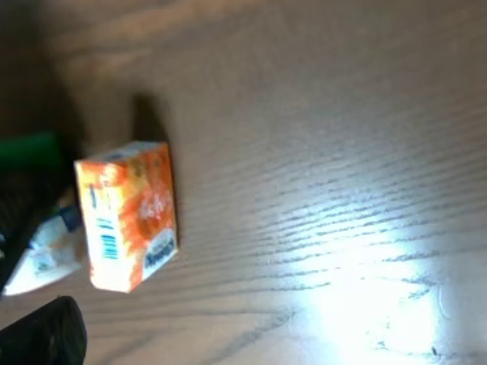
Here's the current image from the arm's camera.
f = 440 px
Question: Scanning the image from right to left, would you reach the barcode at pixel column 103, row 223 before or after the gripper?
Answer: After.

Question: Suppose a robot drags the barcode a little to the right. Relative to the image, is that toward the centre or away from the centre?
Answer: Toward the centre.

